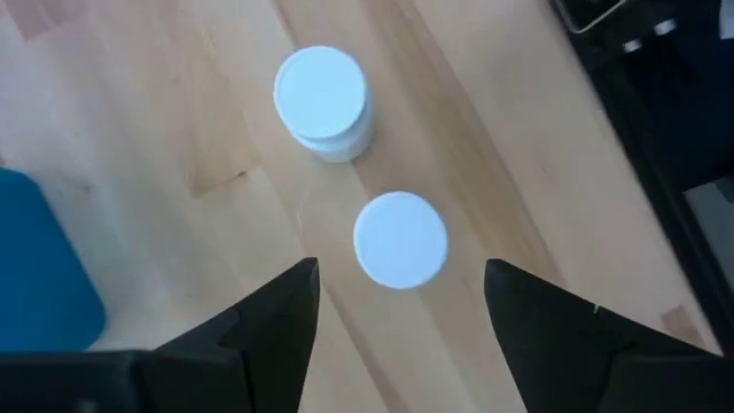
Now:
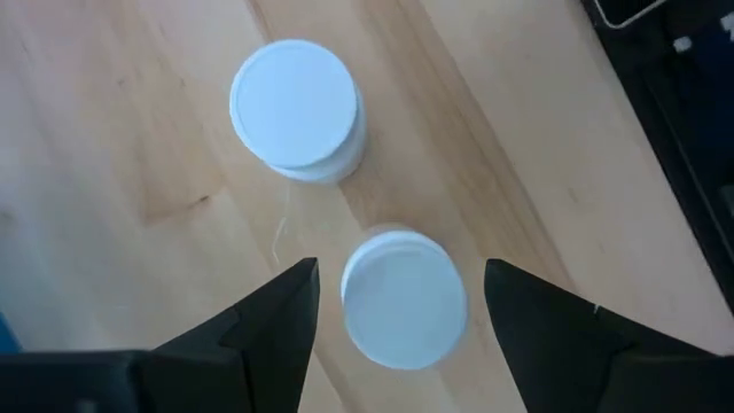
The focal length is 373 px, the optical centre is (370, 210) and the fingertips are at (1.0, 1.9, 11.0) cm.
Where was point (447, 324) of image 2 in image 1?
[433, 257]
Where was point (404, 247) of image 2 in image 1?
[402, 199]
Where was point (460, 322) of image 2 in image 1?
[441, 261]
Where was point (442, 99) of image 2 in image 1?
[438, 93]
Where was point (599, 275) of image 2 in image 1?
[573, 247]
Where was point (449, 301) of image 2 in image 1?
[433, 245]
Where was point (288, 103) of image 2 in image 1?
[316, 93]
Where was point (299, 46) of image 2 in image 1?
[324, 51]
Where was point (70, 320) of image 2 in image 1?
[140, 275]
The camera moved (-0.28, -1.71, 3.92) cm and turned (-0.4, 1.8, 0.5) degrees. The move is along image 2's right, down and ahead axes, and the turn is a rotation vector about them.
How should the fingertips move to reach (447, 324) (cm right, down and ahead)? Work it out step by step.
Same point in image 1: (433, 257)
Lens distortion: small
Without the rotation = (433, 257) rotated by (0.4, -1.8, -0.5) degrees = (421, 254)
Disparity in y = 254 - 324 = -70 px
Pixels from centre = 254 - 210 = 44 px
Depth = (focal length · move down - pixels from centre · move ahead) / disparity = (373 · (-1.71) - 44 · 3.92) / (-70) = (-637.83 - 172.48) / (-70) = -810.31 / (-70) = 11.6 cm
Right of the camera = (x - centre x) · depth / focal length = (447 - 370) · 11.6 / 373 = 2.4 cm
Down from the camera = (y - centre y) · depth / focal length = (324 - 210) · 11.6 / 373 = 3.5 cm
Offset = (right, down, depth) - fingertips = (2.4, 3.5, 11.6) - (1.0, 1.9, 11.0) = (1.4, 1.6, 0.6) cm
Is that point where the fingertips would close? maybe
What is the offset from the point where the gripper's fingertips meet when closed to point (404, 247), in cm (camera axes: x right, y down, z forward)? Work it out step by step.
Same point in image 1: (402, 199)
Lens distortion: small
Without the rotation = (402, 199) rotated by (0.4, -1.8, -0.5) degrees = (390, 196)
Disparity in y = 196 - 247 = -51 px
Pixels from centre = 196 - 210 = -14 px
Depth = (focal length · move down - pixels from centre · move ahead) / disparity = (373 · (-1.71) - (-14) · 3.92) / (-51) = (-637.83 - (-54.88)) / (-51) = -582.95 / (-51) = 11.4 cm
Right of the camera = (x - centre x) · depth / focal length = (404 - 370) · 11.4 / 373 = 1.0 cm
Down from the camera = (y - centre y) · depth / focal length = (247 - 210) · 11.4 / 373 = 1.1 cm
Offset = (right, down, depth) - fingertips = (1.0, 1.1, 11.4) - (1.0, 1.9, 11.0) = (0.0, -0.8, 0.4) cm
Is that point where the fingertips would close? maybe
